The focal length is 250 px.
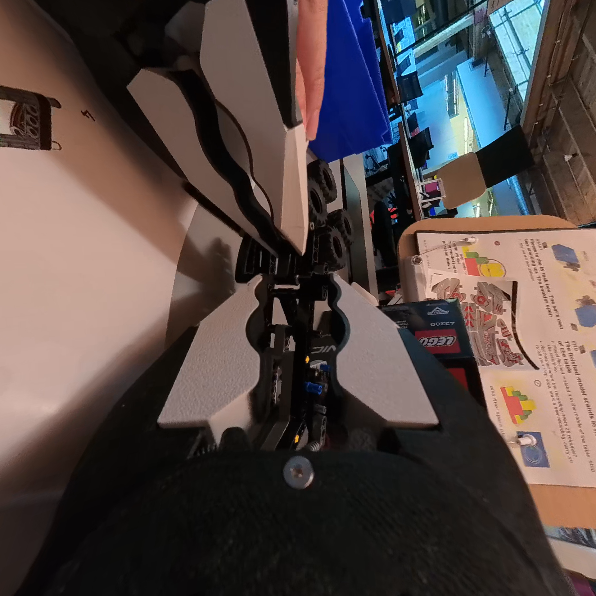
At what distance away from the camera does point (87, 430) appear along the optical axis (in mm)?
100

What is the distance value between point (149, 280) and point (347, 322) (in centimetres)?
10.5

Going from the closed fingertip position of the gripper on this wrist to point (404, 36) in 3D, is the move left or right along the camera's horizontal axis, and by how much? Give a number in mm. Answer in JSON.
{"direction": "right", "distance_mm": 1821}

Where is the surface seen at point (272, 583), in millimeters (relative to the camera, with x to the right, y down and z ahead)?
(-4, 43, 38)

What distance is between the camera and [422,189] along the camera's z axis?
6.269 ft

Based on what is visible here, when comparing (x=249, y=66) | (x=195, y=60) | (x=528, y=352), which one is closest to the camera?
(x=249, y=66)

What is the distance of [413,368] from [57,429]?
0.129 meters

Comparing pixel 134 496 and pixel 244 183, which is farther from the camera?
pixel 244 183

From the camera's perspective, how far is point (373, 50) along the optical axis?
0.368 metres

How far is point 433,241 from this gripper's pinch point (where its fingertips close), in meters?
0.262

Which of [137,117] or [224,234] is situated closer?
[137,117]

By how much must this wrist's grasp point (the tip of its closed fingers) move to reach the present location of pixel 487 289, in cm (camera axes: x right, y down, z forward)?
(22.9, 0.4, 14.9)

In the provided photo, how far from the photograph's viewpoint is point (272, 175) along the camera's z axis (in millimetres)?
111

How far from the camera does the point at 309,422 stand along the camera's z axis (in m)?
0.161

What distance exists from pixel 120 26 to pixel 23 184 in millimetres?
69

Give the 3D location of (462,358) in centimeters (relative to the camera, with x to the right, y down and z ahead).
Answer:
(11.1, 4.1, 16.9)

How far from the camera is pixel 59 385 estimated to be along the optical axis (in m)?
0.096

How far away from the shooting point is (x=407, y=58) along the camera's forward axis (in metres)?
4.435

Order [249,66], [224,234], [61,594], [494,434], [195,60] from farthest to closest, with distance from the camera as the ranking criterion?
[224,234] > [195,60] > [249,66] > [494,434] > [61,594]

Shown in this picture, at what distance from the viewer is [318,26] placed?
104mm

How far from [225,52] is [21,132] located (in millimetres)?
87

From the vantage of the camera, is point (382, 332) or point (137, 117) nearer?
point (382, 332)

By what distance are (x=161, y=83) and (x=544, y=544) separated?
0.173 metres

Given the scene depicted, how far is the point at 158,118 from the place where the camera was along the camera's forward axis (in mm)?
111

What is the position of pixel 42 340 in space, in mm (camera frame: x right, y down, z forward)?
(-96, 16, 94)

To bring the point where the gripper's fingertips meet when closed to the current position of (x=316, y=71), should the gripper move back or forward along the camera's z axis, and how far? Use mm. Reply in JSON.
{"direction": "back", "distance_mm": 38}

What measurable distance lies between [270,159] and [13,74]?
4.20 inches
